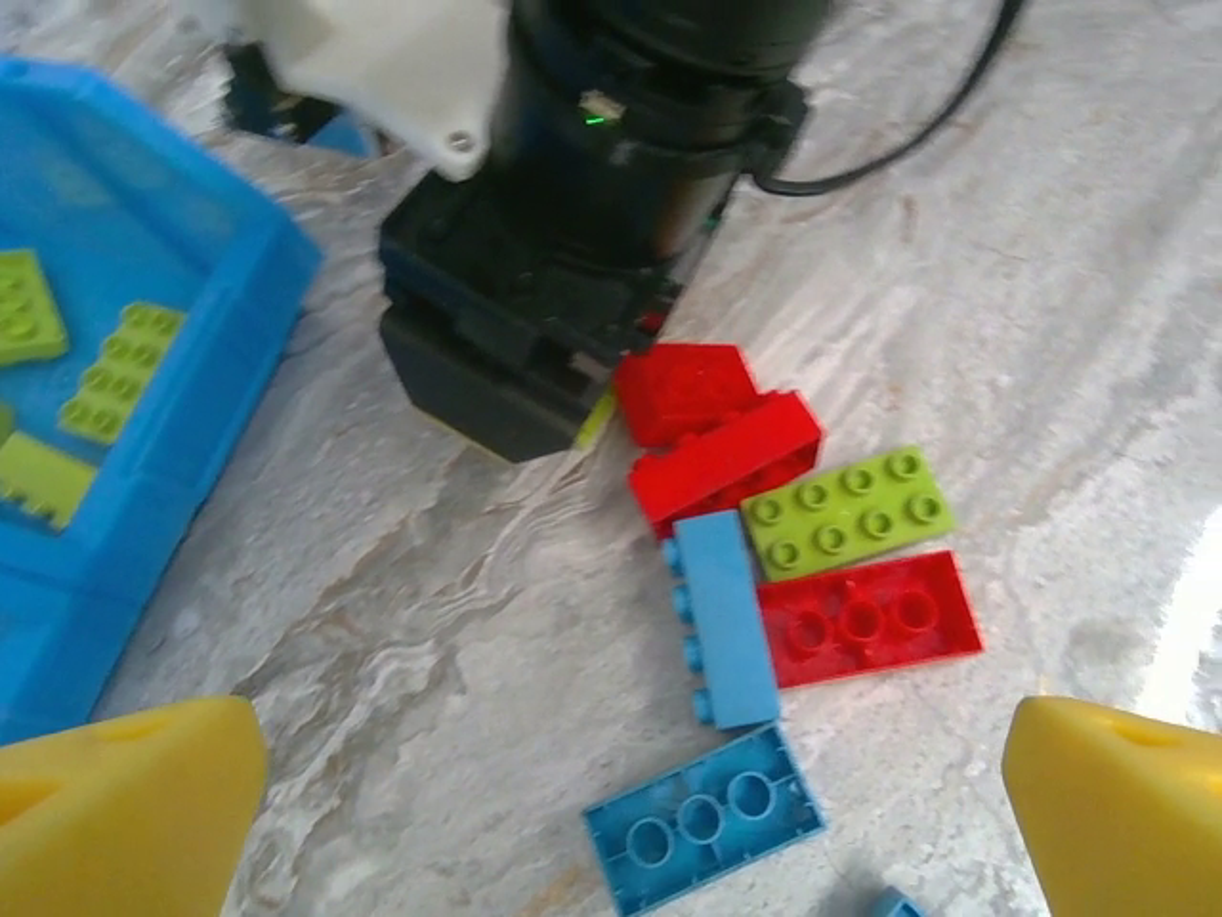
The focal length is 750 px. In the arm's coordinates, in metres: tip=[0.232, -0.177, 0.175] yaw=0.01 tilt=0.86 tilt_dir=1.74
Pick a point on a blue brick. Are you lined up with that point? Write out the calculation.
Blue brick: at (739, 803)
Where the gripper would land if it went straight down: (716, 764)
Offset right in the image ~ 0.007 m
Offset up in the image ~ -0.010 m
Image right, in the arm's axes = (cos(yaw), sin(yaw)) = (cos(0.01), sin(0.01)) = (1.000, 0.010)
Image up, in the arm's axes = (-sin(yaw), cos(yaw)) = (-0.010, 1.000)
Move = offset right * image right + offset up * image up = 0.007 * (1.000, 0.010) + (-0.010) * (-0.010, 1.000) = (0.007, -0.010) m
New position = tip + move = (0.232, -0.177) + (0.007, -0.010) = (0.239, -0.187) m
Distance to move = sqrt(0.007**2 + (-0.010)**2) = 0.012 m
Lined up (within 0.02 m)? 0.012 < 0.02, so yes
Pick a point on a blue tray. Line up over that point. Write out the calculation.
Blue tray: at (128, 214)
Where the gripper would land if it went straight down: (716, 764)
Offset right in the image ~ -0.226 m
Offset up in the image ~ 0.205 m
Image right, in the arm's axes = (cos(yaw), sin(yaw)) = (cos(0.01), sin(0.01)) = (1.000, 0.010)
Image up, in the arm's axes = (-sin(yaw), cos(yaw)) = (-0.010, 1.000)
Move = offset right * image right + offset up * image up = -0.226 * (1.000, 0.010) + 0.205 * (-0.010, 1.000) = (-0.228, 0.203) m
New position = tip + move = (0.232, -0.177) + (-0.228, 0.203) = (0.004, 0.026) m
Distance to move = sqrt((-0.228)**2 + 0.203**2) = 0.305 m
Lined up before moving (within 0.02 m)? 0.305 >= 0.02, so no
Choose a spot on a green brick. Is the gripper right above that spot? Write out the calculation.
Green brick: at (850, 514)
Where the gripper would land if it went straight down: (716, 764)
Offset right in the image ~ 0.048 m
Offset up in the image ~ 0.079 m
Image right, in the arm's axes = (cos(yaw), sin(yaw)) = (cos(0.01), sin(0.01)) = (1.000, 0.010)
Image up, in the arm's axes = (-sin(yaw), cos(yaw)) = (-0.010, 1.000)
Move = offset right * image right + offset up * image up = 0.048 * (1.000, 0.010) + 0.079 * (-0.010, 1.000) = (0.047, 0.079) m
New position = tip + move = (0.232, -0.177) + (0.047, 0.079) = (0.279, -0.098) m
Distance to move = sqrt(0.047**2 + 0.079**2) = 0.092 m
Lined up (within 0.02 m)? 0.092 >= 0.02, so no
